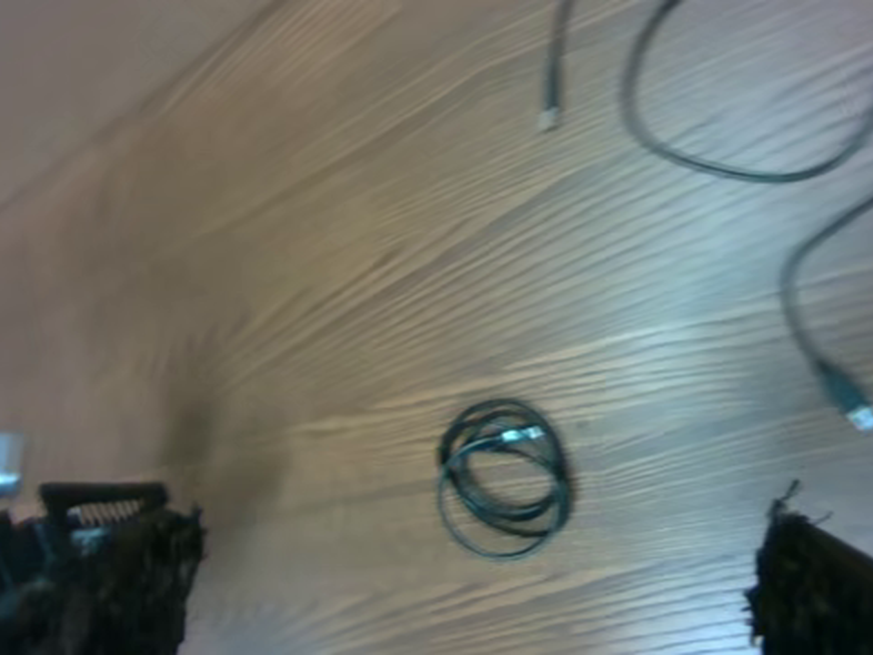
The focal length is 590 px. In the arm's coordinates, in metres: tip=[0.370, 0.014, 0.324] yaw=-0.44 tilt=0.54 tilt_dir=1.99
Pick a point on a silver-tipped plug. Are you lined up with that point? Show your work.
Silver-tipped plug: pixel (857, 415)
Spot straight below the gripper: (691, 339)
Gap right in the image ≈ 0.099 m
Gap up in the image ≈ -0.041 m
Image right, in the arm's axes = (cos(yaw), sin(yaw)) = (cos(-0.44), sin(-0.44)) = (0.905, -0.426)
Image up, in the arm's axes = (-sin(yaw), cos(yaw)) = (0.426, 0.905)
Move = gap right × image right + gap up × image up = 0.099 × (0.905, -0.426) + (-0.041) × (0.426, 0.905) = (0.072, -0.079) m
Target = tip + move = (0.370, 0.014) + (0.072, -0.079) = (0.442, -0.065) m
Distance to move = √(0.072² + (-0.079)²) = 0.107 m
Lined up (within 0.02 m)? 0.107 ≥ 0.02, so no
